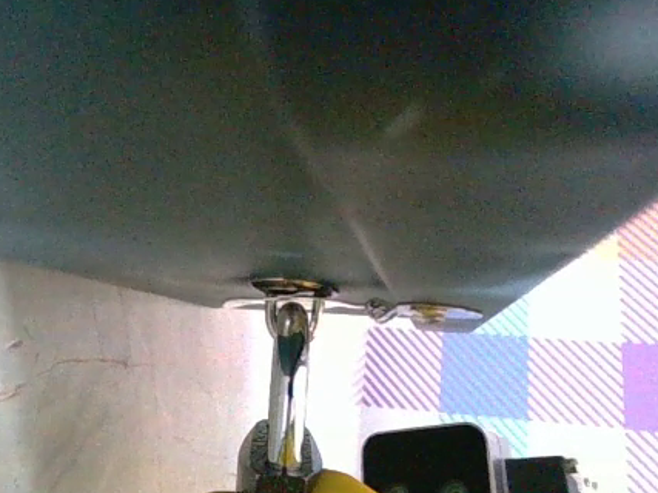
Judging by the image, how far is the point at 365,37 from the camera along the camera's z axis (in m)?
0.043

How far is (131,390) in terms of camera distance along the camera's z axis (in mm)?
129

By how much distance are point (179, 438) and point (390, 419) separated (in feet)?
1.677

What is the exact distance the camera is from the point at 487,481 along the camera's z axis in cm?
17.6

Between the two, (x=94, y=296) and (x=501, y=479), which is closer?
(x=94, y=296)

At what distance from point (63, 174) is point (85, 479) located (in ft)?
0.246

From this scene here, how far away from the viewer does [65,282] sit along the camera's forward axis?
104 mm

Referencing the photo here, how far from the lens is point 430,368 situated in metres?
0.654

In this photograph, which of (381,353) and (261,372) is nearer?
(261,372)

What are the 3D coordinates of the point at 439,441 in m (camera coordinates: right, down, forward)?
(0.034, 0.061, 0.189)

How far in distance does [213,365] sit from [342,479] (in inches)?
4.06

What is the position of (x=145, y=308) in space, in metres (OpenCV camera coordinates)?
(-0.042, 0.014, 0.135)

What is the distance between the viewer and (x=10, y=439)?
89mm

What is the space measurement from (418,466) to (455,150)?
0.155m

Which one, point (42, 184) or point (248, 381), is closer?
point (42, 184)

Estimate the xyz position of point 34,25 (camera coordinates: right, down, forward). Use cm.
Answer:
(-2.0, -1.5, 4.1)

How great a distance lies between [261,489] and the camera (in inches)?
3.13

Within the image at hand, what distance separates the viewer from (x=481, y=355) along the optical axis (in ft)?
2.140

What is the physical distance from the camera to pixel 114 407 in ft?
0.399

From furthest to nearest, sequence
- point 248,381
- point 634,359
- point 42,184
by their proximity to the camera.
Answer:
1. point 634,359
2. point 248,381
3. point 42,184

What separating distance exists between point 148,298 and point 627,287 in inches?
24.82

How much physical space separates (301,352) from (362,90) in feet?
0.181

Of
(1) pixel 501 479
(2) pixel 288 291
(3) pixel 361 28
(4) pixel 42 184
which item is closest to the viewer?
(3) pixel 361 28
